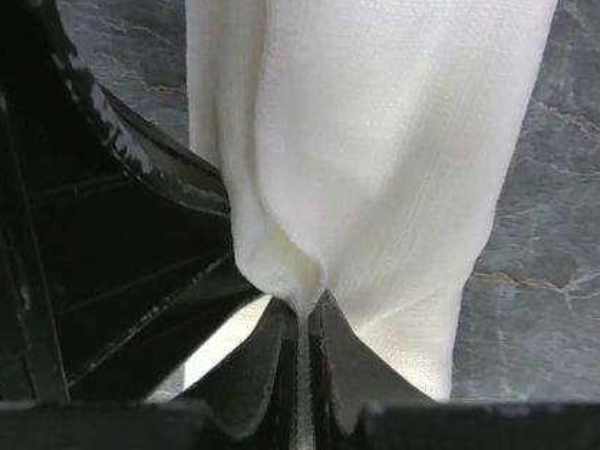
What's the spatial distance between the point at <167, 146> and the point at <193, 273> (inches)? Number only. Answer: 1.1
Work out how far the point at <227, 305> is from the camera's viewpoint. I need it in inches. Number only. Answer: 5.4
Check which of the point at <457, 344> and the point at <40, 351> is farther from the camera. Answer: point at <457, 344>
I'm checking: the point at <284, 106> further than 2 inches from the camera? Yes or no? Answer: Yes
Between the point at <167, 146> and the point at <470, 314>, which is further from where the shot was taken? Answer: point at <470, 314>
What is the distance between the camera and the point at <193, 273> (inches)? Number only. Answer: 4.8
